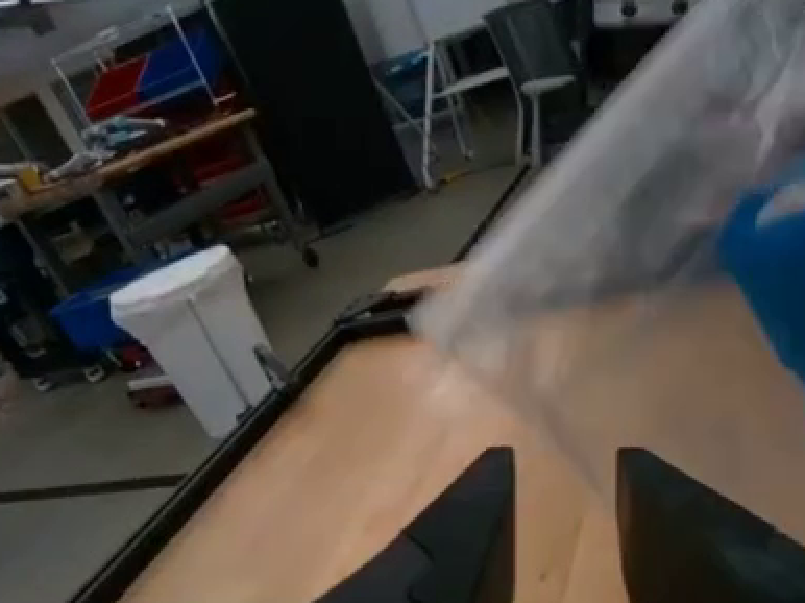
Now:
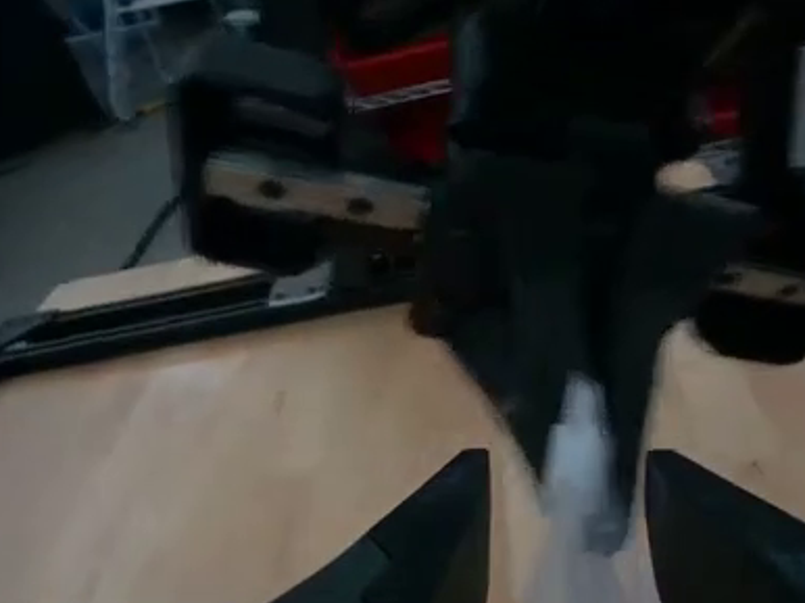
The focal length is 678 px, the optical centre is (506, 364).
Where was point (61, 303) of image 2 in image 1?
[396, 287]
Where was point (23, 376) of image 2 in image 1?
[366, 339]
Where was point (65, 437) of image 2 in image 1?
[398, 380]
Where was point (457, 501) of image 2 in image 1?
on the gripper
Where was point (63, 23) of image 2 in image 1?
[391, 115]
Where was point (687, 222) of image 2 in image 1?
moved
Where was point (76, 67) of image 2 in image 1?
[400, 151]
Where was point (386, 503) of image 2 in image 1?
[680, 437]
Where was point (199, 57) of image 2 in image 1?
moved
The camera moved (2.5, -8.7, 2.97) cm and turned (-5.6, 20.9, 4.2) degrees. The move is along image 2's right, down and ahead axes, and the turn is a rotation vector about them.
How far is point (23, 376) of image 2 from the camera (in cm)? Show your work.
In image 1: (366, 339)
Lens distortion: small
Without the rotation = (366, 339) rotated by (5.6, -20.9, -4.2) degrees = (66, 284)
Shift in y = 284 − 376 = -92 px
Pixels from centre = 284 − 364 = -80 px
Depth = (focal length × move down − pixels from centre × move ahead) ÷ shift = (678 × (-8.7) − (-80) × 2.97) ÷ (-92) = (-5898.6 − (-237.6)) ÷ (-92) = -5661 ÷ (-92) = 61.5 cm
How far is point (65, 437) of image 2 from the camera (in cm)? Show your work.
In image 1: (398, 380)
Lens distortion: small
Without the rotation = (398, 380) rotated by (5.6, -20.9, -4.2) degrees = (114, 330)
Shift in y = 330 − 437 = -107 px
Pixels from centre = 330 − 364 = -34 px
Depth = (focal length × move down − pixels from centre × move ahead) ÷ shift = (678 × (-8.7) − (-34) × 2.97) ÷ (-107) = (-5898.6 − (-100.98)) ÷ (-107) = -5797.62 ÷ (-107) = 54.2 cm
